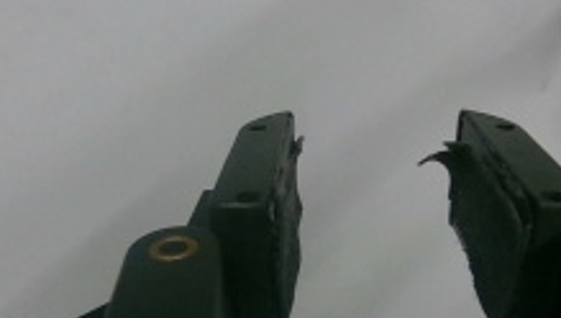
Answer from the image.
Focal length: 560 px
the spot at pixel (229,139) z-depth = 17 centimeters
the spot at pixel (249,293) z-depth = 8 centimeters
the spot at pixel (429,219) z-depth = 17 centimeters
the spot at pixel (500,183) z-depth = 9 centimeters
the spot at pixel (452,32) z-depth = 19 centimeters
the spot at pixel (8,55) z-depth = 18 centimeters
